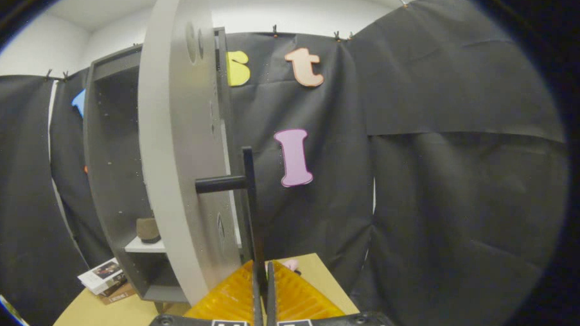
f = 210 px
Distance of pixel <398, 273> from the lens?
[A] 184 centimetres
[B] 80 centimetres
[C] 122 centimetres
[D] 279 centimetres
B
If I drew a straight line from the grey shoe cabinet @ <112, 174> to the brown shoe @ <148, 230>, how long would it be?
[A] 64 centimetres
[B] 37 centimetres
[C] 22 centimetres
C
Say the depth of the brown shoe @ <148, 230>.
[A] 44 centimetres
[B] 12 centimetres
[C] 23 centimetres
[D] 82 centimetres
A
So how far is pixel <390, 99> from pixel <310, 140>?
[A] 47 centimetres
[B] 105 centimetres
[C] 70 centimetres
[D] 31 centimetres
A
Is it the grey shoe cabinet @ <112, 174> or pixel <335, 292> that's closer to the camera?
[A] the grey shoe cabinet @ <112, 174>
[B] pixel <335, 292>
A
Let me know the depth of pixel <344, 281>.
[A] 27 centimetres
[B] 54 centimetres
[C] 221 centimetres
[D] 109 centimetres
D
